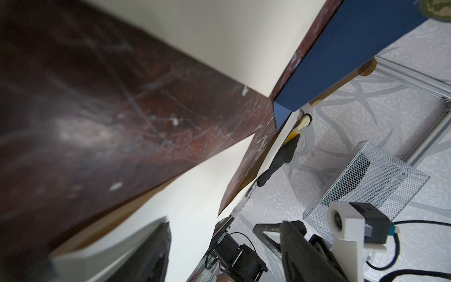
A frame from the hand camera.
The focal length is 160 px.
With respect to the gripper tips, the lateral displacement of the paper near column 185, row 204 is 26 mm left.
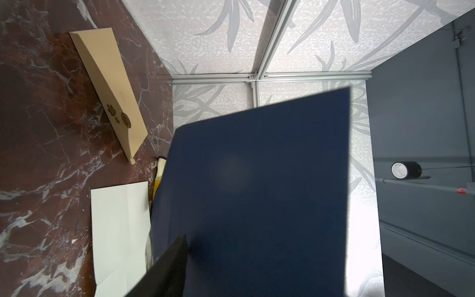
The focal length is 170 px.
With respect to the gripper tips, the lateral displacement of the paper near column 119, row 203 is 221 mm left.
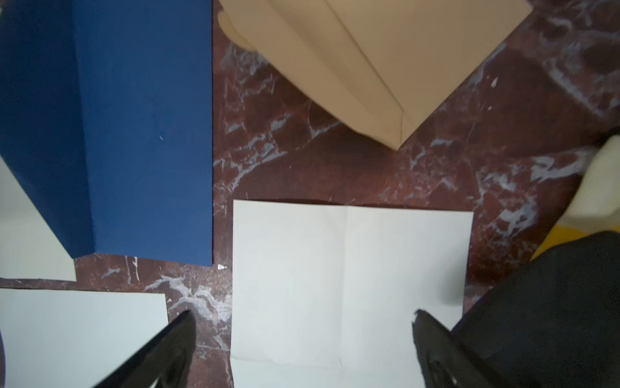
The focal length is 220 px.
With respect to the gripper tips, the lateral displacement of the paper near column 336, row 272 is 27 mm right.
